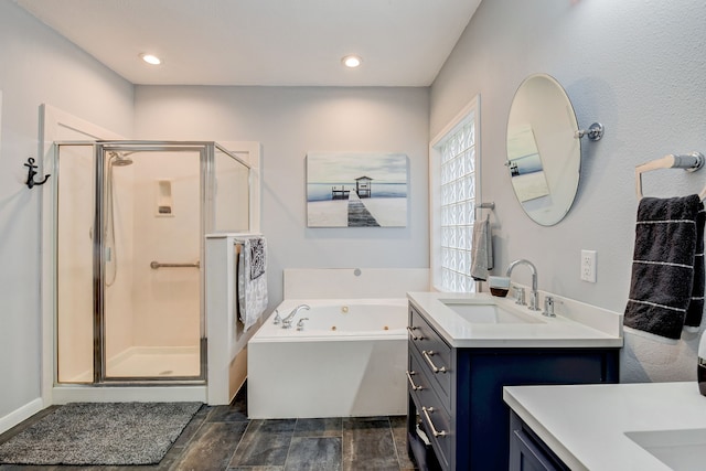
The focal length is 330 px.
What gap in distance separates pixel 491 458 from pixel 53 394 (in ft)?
9.33

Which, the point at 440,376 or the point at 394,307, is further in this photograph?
the point at 394,307

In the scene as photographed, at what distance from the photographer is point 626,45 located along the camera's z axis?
40.9 inches

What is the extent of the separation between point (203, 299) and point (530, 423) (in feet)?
7.33

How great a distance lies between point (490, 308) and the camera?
5.28ft

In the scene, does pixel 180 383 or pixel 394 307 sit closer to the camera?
pixel 180 383

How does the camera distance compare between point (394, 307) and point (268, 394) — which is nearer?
point (268, 394)

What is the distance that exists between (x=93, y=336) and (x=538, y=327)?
2896 millimetres

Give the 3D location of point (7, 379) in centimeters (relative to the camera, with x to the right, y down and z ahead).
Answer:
(-211, 88, 201)

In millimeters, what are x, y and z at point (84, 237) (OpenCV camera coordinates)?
(-2025, 17, 2480)

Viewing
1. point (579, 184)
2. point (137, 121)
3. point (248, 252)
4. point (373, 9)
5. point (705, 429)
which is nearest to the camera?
point (705, 429)

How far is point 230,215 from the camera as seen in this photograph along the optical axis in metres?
2.74

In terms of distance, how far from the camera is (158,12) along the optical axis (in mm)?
2156

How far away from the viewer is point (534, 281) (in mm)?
1452

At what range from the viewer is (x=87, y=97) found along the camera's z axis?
103 inches

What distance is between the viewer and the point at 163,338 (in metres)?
2.89

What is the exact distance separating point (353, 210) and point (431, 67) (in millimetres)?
1434

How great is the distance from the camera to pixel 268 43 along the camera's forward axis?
2.50 meters

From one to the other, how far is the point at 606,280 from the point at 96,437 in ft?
8.83

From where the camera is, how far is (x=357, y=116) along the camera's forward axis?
3250 mm

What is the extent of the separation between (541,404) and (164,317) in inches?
119

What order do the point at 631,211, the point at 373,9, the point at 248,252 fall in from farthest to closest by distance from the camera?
the point at 248,252
the point at 373,9
the point at 631,211

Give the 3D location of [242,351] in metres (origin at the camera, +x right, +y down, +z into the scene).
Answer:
(-0.89, 0.93, 2.63)
